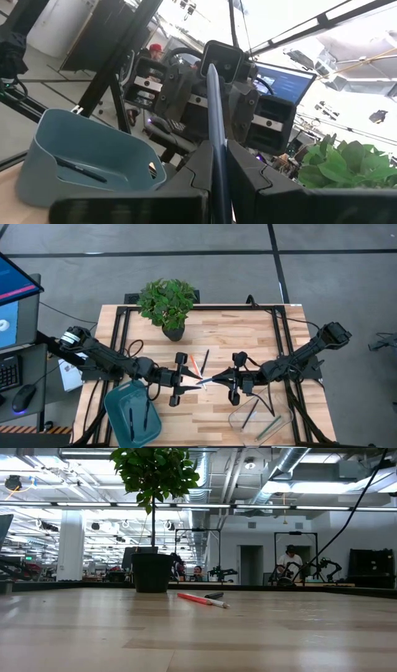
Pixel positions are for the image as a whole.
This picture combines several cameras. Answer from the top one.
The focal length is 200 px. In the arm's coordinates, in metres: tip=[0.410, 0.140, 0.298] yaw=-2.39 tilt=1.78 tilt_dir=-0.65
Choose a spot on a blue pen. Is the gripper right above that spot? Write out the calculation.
Blue pen: pixel (214, 118)
Spot straight below the gripper: (218, 147)
Gap right in the picture ≈ -0.011 m
Gap up in the picture ≈ 0.009 m
Picture right, in the arm's axes = (cos(yaw), sin(yaw)) = (cos(-2.39), sin(-2.39)) = (-0.731, -0.683)
Picture up, in the arm's axes = (-sin(yaw), cos(yaw)) = (0.683, -0.731)
Move = gap right * picture right + gap up * picture up = -0.011 * (-0.731, -0.683) + 0.009 * (0.683, -0.731) = (0.014, 0.001) m
Target = tip + move = (0.410, 0.140) + (0.014, 0.001) = (0.424, 0.141) m
Distance to move = sqrt(0.014^2 + 0.001^2) = 0.014 m
Lined up (within 0.02 m)? 0.014 < 0.02, so yes
